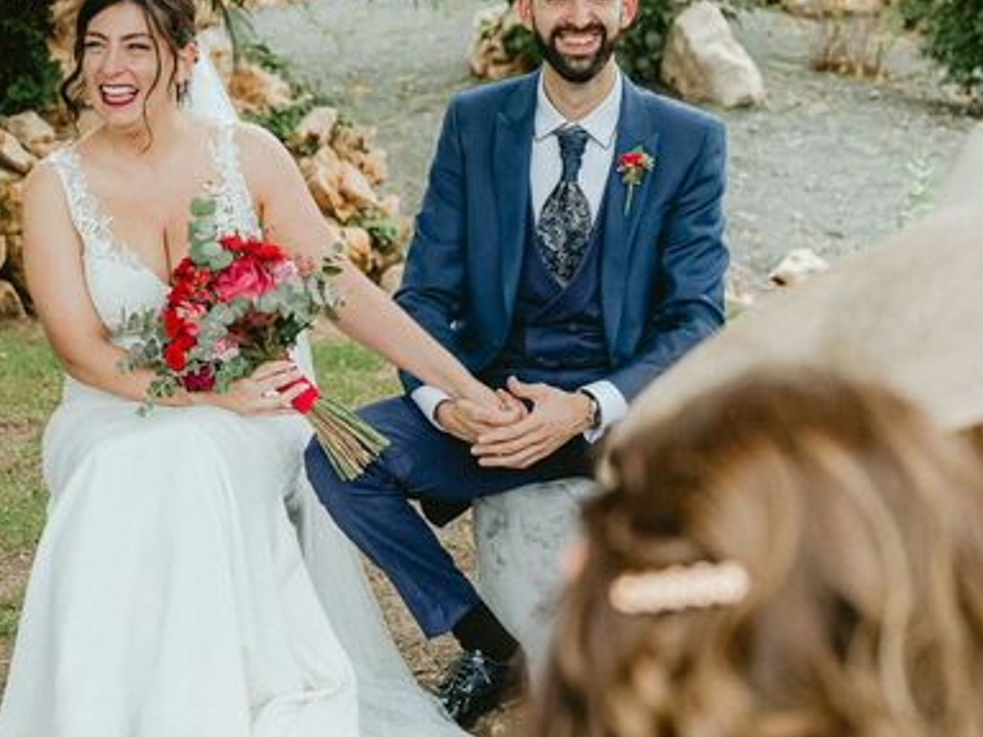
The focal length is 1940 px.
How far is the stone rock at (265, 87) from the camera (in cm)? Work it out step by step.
Edges: (229, 91), (293, 91)
True size ≈ 32.6 cm
Size in the image = 293 − 229 = 64 px
Depth = focal length × true size / size in the image = 1940 × 32.6 / 64 = 988.2 cm
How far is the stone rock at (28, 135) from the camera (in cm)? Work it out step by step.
Edges: (12, 115), (50, 149)
True size ≈ 23.7 cm
Size in the image = √((50 − 12)² + (149 − 115)²) = 51 px
Depth = focal length × true size / size in the image = 1940 × 23.7 / 51 = 901.5 cm
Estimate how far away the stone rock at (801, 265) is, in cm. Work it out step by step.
Edges: (768, 285), (826, 259)
True size ≈ 29.8 cm
Size in the image = √((826 − 768)² + (285 − 259)²) = 64 px
Depth = focal length × true size / size in the image = 1940 × 29.8 / 64 = 903.3 cm
